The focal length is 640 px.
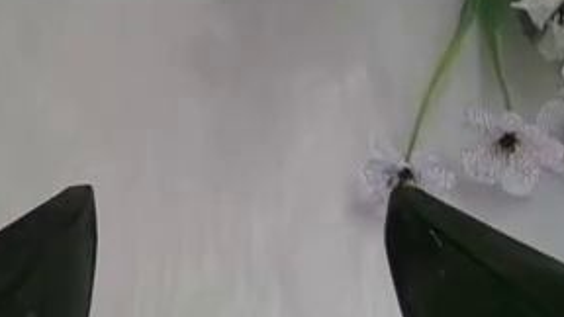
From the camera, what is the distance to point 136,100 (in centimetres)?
25.7

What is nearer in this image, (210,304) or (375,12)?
(210,304)

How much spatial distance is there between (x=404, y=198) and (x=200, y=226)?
0.135 m

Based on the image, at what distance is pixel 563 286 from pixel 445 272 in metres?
0.019

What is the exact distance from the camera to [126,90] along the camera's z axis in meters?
0.260

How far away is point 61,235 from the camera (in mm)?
83

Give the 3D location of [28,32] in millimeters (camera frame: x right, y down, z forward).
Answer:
(-116, -58, 273)

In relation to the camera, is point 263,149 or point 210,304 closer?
point 210,304

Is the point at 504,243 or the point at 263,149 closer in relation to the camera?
the point at 504,243

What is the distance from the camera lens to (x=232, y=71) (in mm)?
269

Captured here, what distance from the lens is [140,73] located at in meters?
0.265

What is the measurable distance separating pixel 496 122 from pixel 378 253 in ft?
0.206

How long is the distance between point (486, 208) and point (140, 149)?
13.0 centimetres

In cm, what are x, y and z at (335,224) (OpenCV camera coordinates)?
(1.8, 2.3, 23.6)

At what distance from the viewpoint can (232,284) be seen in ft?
0.722

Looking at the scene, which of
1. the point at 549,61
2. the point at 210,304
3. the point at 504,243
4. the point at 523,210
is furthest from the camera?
the point at 549,61

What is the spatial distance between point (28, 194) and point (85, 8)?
9.9 centimetres

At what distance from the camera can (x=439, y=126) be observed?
0.857 feet

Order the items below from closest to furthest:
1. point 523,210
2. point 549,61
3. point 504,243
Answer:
1. point 504,243
2. point 523,210
3. point 549,61

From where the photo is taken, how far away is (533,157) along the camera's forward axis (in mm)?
241

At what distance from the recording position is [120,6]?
28.5 cm

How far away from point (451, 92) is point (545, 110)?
0.114 ft

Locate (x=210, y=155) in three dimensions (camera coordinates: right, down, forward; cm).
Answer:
(-2.9, -0.1, 24.6)
